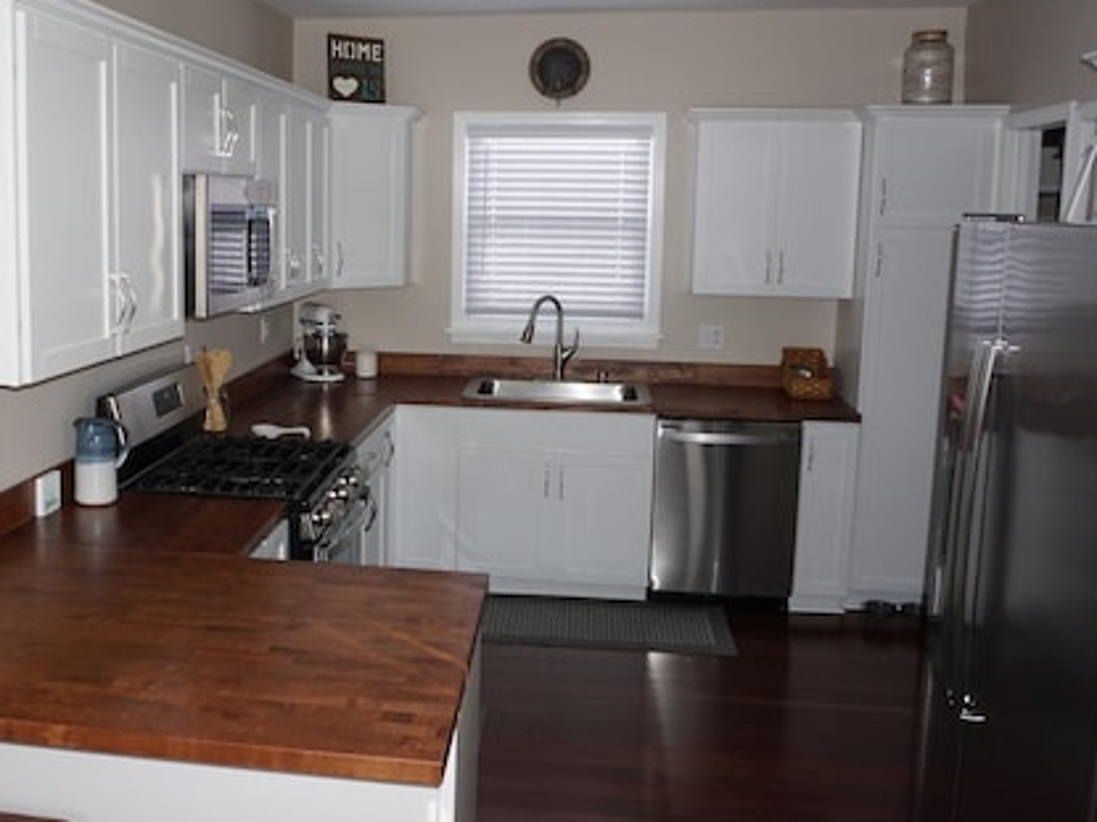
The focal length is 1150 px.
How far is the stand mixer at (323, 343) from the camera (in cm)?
530.9
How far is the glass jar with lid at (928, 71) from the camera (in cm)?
468.0
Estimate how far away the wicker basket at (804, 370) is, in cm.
502.7
